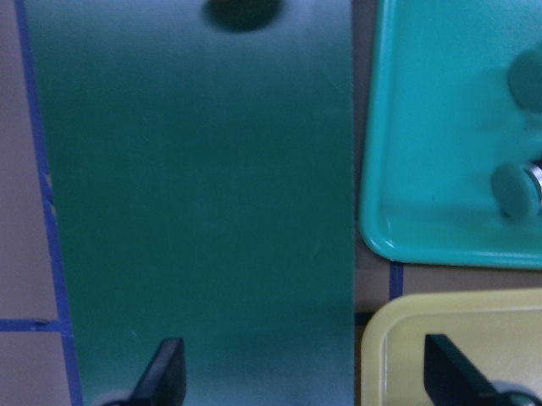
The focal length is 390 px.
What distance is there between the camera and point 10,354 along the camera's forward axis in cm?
28.8

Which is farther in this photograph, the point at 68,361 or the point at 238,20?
the point at 68,361

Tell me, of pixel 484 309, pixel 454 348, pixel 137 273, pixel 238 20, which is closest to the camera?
pixel 454 348

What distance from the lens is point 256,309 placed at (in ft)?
0.683

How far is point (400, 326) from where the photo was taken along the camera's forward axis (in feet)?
0.930

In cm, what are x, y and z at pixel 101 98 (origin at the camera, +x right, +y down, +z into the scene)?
(-8.1, -5.0, 18.7)

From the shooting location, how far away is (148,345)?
0.696ft

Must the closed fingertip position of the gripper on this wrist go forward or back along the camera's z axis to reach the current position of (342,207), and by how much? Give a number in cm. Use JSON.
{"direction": "forward", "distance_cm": 3.8}

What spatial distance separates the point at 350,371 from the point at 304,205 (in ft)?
0.317

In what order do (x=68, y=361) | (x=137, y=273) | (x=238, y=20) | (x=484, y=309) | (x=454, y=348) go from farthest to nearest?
(x=68, y=361)
(x=484, y=309)
(x=137, y=273)
(x=238, y=20)
(x=454, y=348)

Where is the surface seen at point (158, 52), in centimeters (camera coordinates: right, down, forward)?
(-5.3, -7.0, 18.3)

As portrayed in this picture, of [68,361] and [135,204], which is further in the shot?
[68,361]

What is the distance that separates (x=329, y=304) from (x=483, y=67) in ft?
0.593

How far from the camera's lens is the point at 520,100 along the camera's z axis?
0.250 metres

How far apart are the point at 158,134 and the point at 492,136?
8.36 inches

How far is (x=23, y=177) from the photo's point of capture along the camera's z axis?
0.865ft

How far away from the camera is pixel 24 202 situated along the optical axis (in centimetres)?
26.7

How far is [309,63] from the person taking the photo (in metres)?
0.185

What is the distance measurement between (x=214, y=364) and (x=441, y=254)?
15.4 centimetres

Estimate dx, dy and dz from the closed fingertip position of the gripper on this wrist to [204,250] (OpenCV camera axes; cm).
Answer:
(-4.7, -3.3, 4.2)

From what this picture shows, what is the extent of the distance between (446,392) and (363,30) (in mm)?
208

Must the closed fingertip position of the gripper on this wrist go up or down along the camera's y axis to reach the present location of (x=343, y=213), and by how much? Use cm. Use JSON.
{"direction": "up", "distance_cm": 5.2}

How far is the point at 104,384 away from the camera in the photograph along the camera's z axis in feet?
0.710

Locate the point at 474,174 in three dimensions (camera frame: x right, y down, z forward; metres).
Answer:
(0.136, -0.019, 0.264)

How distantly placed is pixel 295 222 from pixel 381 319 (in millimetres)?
101

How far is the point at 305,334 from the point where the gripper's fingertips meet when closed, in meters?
0.053
